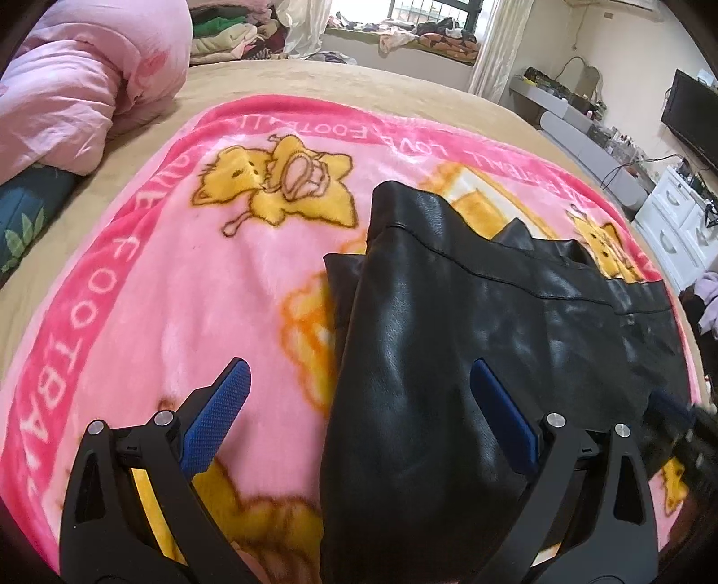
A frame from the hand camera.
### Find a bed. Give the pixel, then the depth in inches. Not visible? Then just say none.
x=278, y=81, 27.7 inches

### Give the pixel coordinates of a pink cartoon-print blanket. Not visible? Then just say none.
x=180, y=279

